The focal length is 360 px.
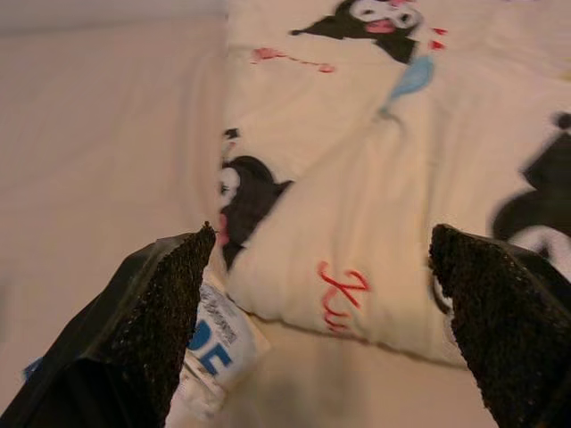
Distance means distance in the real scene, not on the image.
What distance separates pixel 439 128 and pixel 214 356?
0.303m

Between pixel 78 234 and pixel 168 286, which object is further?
pixel 78 234

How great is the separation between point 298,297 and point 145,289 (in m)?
0.254

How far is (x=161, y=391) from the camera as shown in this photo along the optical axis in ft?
0.238

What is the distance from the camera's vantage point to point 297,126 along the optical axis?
0.459 metres

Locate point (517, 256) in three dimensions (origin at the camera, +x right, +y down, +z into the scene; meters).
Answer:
(0.049, 0.010, 0.077)

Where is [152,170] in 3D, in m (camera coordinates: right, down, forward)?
(-0.192, -0.057, 0.508)

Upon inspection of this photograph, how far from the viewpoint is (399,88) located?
40.9cm

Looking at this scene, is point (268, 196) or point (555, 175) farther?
point (268, 196)

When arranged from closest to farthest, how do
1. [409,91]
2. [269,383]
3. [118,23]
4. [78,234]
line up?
[269,383] → [409,91] → [78,234] → [118,23]

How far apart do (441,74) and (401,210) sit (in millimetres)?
170

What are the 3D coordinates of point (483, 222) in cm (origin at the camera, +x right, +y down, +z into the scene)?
(16.0, 0.9, 29.5)

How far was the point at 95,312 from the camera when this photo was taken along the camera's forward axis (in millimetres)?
65

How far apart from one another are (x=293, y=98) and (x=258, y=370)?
1.119 ft

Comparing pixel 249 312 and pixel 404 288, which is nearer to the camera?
pixel 404 288

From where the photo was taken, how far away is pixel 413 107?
1.224ft

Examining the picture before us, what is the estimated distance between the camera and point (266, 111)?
1.589ft

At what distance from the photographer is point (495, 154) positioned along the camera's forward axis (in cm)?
32.4

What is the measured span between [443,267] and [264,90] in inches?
17.92

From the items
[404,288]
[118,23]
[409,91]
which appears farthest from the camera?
[118,23]

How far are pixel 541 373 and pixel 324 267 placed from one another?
9.59 inches

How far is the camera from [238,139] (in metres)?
0.462

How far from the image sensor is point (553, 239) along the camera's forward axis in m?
0.279
